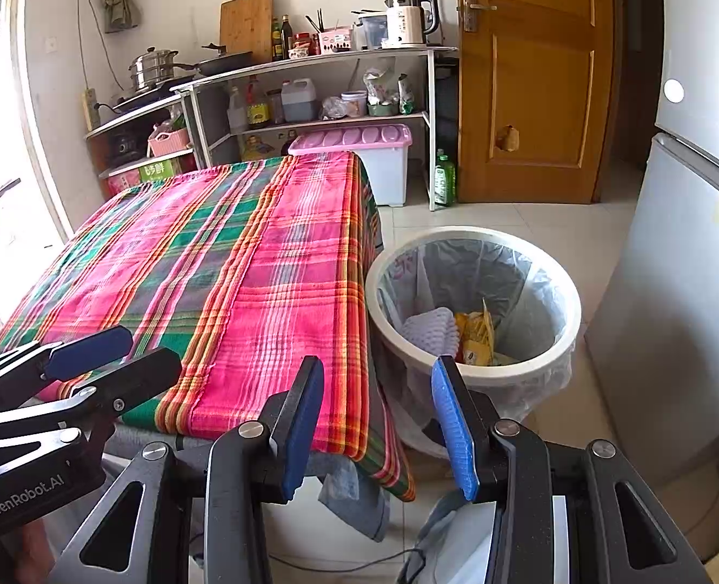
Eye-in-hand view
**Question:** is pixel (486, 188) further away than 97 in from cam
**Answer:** no

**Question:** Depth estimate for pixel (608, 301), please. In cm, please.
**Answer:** I'd estimate 64.7 cm.

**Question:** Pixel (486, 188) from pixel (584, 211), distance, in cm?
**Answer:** That's roughly 55.7 cm.

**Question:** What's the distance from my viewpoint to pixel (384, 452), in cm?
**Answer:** It's about 22.4 cm away.

